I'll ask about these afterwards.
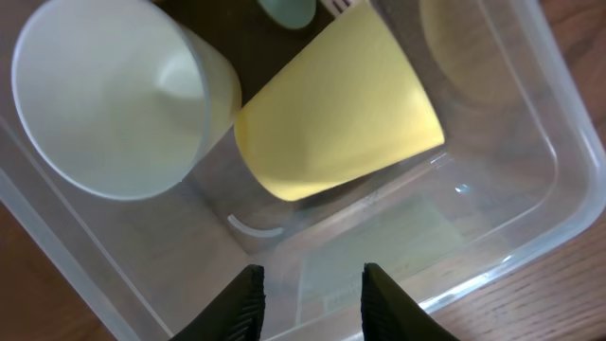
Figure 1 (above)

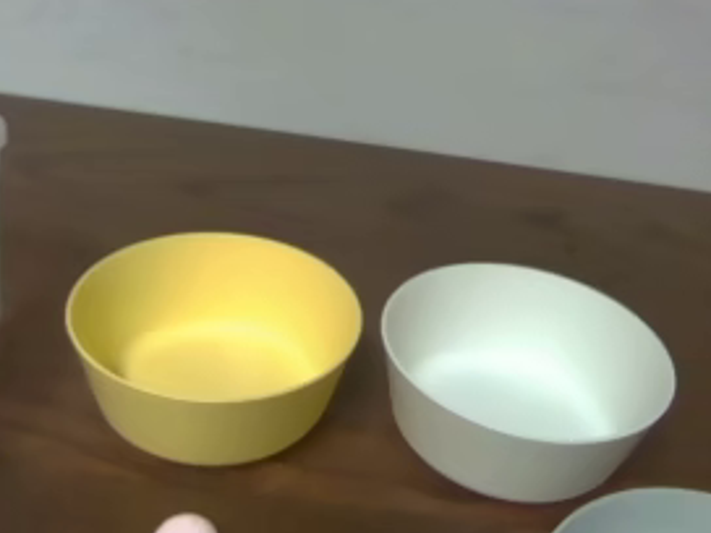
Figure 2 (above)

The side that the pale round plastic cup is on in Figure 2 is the right.
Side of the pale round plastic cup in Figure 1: left.
